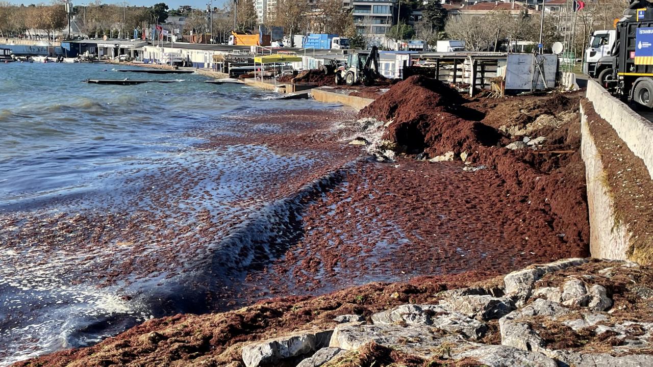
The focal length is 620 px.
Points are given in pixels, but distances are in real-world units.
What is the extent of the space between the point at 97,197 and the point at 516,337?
11.5 m

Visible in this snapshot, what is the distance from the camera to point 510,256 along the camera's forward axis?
10.6 m

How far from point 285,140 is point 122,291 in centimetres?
1549

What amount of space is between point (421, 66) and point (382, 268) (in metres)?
34.8

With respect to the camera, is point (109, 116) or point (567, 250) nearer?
point (567, 250)

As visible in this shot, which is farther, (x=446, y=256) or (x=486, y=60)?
(x=486, y=60)

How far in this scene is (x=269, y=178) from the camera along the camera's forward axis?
16.7 m

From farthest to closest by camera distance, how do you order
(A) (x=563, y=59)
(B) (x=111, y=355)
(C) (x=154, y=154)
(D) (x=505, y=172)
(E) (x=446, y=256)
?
(A) (x=563, y=59), (C) (x=154, y=154), (D) (x=505, y=172), (E) (x=446, y=256), (B) (x=111, y=355)

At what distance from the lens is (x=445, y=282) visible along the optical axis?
787cm

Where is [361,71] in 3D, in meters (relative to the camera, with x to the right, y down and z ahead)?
(2.47, -7.96, 44.03)

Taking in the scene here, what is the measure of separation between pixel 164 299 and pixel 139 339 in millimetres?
2161

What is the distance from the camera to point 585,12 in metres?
56.5

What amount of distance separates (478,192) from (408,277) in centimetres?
598

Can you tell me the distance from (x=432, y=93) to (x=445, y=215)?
12.5 meters

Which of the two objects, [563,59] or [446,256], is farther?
[563,59]

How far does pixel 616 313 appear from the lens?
579 centimetres

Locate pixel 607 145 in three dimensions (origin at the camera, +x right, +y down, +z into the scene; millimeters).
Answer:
(5570, -764, 12336)

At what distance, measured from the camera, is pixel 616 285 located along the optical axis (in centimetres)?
634

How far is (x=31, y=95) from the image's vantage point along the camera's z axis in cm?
5003

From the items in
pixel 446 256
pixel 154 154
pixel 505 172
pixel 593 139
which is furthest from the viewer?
pixel 154 154

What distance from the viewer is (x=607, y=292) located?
20.3 feet

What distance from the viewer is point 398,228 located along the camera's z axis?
12.2 metres

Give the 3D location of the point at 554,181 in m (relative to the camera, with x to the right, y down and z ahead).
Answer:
(5.20, -0.04, 14.20)
